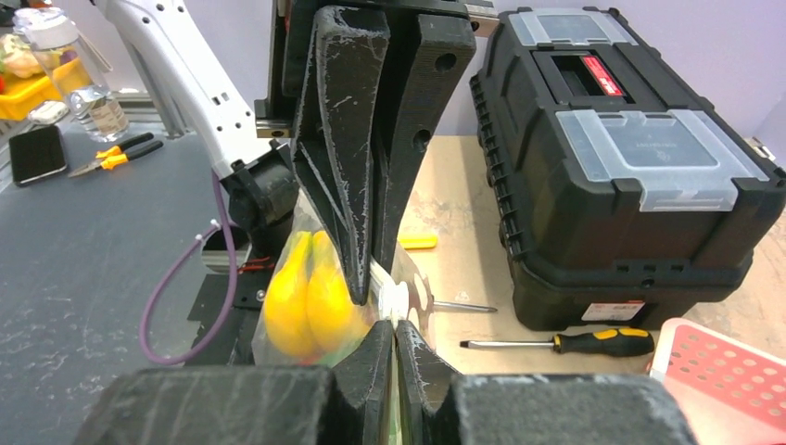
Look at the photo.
<question>how much further does the gripper need to advance to be level with the yellow fruit at pixel (290,336)
Options: 0.08 m | 0.04 m</question>
<answer>0.08 m</answer>
<question>Relative to where the hand is now, is the yellow fruit at pixel (290,336) left or right?
Options: left | right</question>
<answer>left</answer>
